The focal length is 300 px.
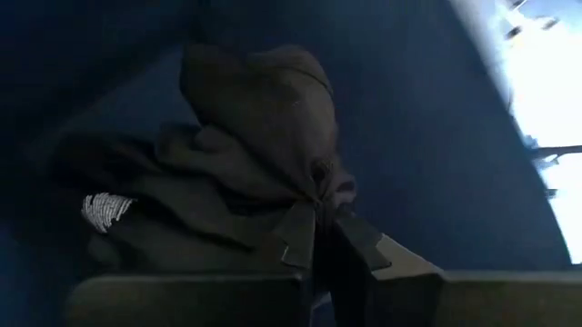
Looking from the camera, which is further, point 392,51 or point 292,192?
point 392,51

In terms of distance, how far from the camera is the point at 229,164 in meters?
0.116

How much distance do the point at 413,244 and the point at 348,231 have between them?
196 mm

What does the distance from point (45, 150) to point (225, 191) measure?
0.891 feet

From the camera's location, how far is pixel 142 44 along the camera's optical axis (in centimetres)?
28.4

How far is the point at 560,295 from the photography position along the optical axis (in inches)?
1.31

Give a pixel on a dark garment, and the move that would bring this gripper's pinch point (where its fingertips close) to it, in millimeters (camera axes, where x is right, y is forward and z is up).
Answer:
(313, 185), offset (-2, -6, 11)

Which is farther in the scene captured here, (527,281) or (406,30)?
(406,30)

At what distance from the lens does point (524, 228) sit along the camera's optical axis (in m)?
0.196

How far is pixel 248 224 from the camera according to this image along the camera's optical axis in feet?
0.361

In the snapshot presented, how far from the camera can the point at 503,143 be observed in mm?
184

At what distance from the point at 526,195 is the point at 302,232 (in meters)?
0.190

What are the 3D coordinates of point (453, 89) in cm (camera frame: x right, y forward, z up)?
(10.3, 18.4, 4.7)

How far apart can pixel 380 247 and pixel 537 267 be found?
0.666ft

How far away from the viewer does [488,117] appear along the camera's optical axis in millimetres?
182

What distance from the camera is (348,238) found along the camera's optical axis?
7.2cm

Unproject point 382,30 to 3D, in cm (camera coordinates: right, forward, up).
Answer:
(6.1, 19.2, 8.8)

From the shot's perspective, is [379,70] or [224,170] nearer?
[224,170]
